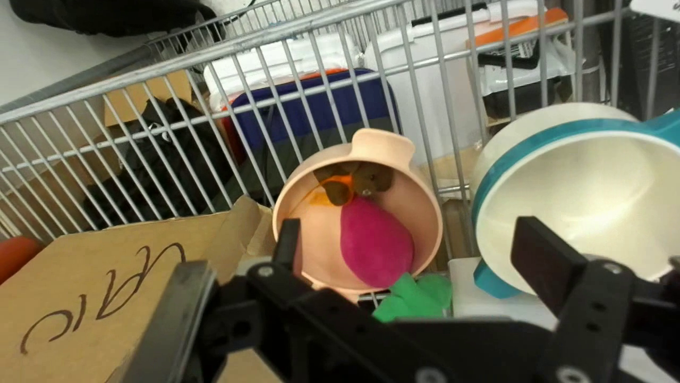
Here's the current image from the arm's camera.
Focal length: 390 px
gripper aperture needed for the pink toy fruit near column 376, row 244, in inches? 2.0 inches
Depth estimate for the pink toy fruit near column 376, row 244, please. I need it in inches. 11.4 inches
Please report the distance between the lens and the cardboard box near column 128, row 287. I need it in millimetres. 290 millimetres
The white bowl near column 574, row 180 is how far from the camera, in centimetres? 26.9 centimetres
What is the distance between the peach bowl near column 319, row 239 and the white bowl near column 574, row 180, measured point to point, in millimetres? 189 millimetres
